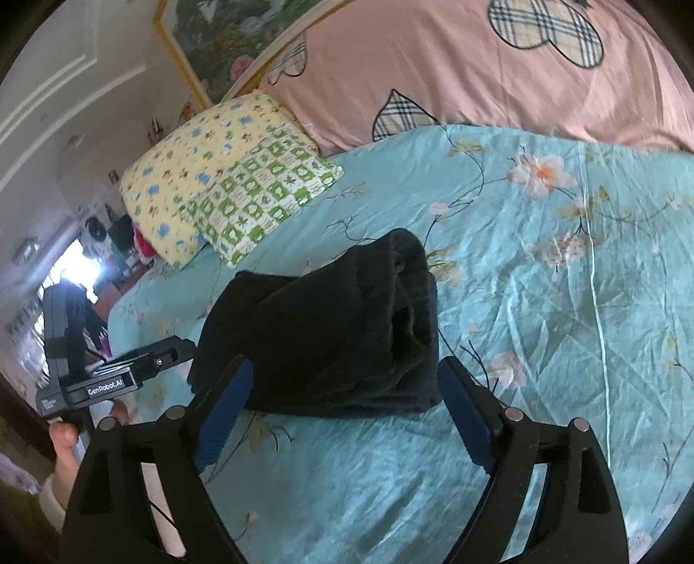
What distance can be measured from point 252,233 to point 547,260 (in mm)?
532

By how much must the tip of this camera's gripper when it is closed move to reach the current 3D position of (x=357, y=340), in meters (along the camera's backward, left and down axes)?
(-0.033, -0.007, -0.003)

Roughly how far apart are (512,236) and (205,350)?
349 millimetres

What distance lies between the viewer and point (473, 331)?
7.82 inches

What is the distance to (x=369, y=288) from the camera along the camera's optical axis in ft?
0.572

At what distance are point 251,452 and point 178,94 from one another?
2.093 metres

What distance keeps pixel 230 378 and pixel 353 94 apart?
1.981 feet

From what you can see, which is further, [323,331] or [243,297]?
[243,297]

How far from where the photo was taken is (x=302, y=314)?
0.198m

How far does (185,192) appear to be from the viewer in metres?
0.554

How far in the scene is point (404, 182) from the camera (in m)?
0.427

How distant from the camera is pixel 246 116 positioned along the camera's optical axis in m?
0.592

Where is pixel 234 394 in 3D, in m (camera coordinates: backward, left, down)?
(-0.092, 0.043, 0.042)

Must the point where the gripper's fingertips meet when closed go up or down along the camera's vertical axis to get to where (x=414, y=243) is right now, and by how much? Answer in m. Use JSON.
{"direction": "up", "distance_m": 0.070}

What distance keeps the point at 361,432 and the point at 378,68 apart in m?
0.592

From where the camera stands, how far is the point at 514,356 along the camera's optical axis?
0.164 m

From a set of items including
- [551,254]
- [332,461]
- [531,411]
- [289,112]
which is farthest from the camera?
[289,112]

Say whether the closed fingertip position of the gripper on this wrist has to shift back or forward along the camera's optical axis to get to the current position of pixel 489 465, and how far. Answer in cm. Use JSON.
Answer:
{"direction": "back", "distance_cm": 7.2}

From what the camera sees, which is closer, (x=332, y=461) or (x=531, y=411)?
(x=531, y=411)

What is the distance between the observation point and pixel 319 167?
0.580 m

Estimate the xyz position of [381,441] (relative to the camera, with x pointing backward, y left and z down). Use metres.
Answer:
(-0.170, -0.027, 0.113)

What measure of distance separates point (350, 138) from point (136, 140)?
286.5 centimetres

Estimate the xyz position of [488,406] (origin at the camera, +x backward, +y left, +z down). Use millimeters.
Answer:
(-73, -48, 40)

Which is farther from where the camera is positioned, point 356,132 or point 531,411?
point 356,132

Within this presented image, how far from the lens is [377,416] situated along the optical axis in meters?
0.179

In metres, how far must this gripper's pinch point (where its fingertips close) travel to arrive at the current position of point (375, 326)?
0.035

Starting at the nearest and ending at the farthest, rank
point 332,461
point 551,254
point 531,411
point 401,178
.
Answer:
point 531,411 → point 332,461 → point 551,254 → point 401,178
